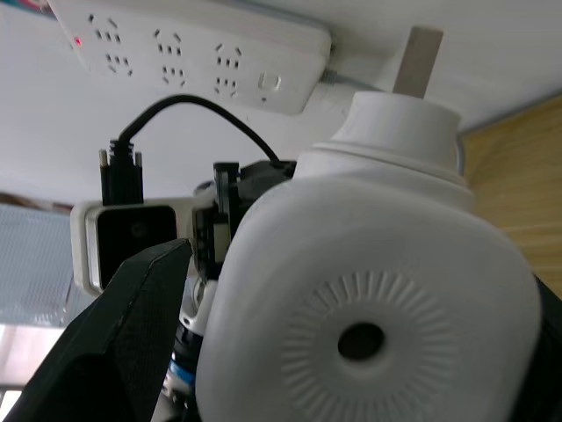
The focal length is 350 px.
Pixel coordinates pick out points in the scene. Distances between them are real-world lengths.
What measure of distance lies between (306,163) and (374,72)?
254mm

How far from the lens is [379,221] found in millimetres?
62

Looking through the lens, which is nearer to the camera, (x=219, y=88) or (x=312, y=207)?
(x=312, y=207)

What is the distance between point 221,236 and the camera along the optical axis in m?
0.171

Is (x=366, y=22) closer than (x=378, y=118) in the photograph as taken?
No

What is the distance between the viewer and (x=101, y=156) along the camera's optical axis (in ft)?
0.548

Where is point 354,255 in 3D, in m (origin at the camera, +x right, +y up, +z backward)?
(0.013, -0.008, -0.061)

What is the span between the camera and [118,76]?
0.295m

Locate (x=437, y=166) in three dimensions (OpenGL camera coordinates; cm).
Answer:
(3.0, 0.8, -6.7)

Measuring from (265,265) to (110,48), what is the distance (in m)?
0.271

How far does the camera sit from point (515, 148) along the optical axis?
0.285 metres

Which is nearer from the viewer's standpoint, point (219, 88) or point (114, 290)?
point (114, 290)

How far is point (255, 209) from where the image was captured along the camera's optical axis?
7.0 cm

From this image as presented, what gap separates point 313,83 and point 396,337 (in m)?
0.234

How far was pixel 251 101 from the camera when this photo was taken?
29.5 cm

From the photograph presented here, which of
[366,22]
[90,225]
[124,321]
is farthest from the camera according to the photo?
[366,22]

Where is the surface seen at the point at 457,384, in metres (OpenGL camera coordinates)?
(0.032, -0.031, -0.062)

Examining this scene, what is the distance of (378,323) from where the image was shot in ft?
0.203

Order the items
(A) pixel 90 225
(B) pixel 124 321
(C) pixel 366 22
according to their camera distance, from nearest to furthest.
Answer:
(B) pixel 124 321 < (A) pixel 90 225 < (C) pixel 366 22

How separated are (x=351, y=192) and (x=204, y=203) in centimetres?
12.8

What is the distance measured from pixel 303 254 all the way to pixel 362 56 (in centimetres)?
26.0

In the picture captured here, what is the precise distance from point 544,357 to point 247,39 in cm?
23.4

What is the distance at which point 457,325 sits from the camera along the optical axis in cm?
6.0
